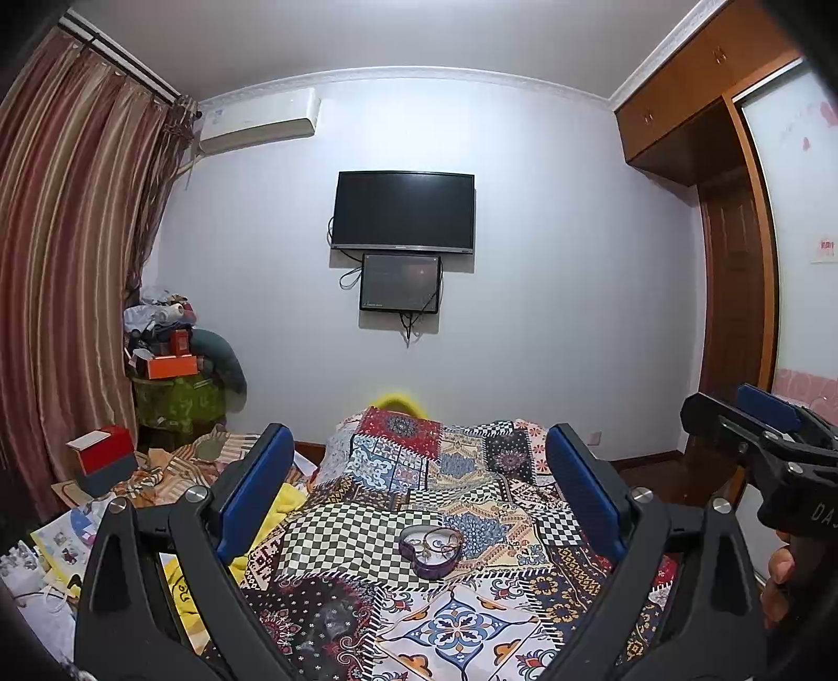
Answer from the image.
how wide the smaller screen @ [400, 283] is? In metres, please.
0.386 metres
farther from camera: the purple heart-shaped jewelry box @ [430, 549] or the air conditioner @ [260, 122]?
the air conditioner
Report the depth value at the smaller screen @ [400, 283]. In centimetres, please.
158.5 centimetres
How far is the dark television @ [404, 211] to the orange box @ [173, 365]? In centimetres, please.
139.9 centimetres
